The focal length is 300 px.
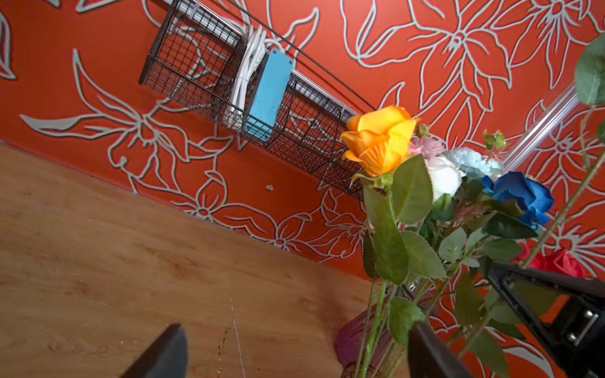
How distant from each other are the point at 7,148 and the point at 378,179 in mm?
677

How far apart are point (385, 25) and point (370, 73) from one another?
0.095 metres

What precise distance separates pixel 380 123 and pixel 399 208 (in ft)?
0.236

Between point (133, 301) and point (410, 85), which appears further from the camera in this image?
point (410, 85)

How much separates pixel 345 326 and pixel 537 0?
31.92 inches

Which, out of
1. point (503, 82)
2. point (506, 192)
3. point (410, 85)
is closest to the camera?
point (506, 192)

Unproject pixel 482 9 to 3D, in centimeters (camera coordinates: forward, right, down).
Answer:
(64.7, 39.5, -36.9)

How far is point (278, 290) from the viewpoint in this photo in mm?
723

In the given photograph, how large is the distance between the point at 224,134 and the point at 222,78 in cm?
13.6

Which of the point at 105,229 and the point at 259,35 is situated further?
the point at 105,229

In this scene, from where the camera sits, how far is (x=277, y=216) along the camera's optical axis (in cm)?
82.8

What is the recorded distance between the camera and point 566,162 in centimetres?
79.4

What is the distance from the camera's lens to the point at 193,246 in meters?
0.658

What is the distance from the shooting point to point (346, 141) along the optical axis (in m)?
0.283

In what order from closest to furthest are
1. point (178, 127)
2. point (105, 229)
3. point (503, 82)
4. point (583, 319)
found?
1. point (583, 319)
2. point (105, 229)
3. point (178, 127)
4. point (503, 82)

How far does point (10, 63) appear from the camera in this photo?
509mm

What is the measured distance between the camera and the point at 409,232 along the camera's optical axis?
0.854ft

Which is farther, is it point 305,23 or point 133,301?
point 305,23

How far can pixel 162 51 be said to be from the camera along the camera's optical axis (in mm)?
545

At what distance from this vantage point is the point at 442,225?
395mm

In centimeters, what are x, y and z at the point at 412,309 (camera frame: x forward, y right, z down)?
(27.5, 9.6, 9.7)

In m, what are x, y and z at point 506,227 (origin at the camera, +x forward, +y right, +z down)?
(0.359, 0.236, 0.040)

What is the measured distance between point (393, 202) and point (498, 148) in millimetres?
286
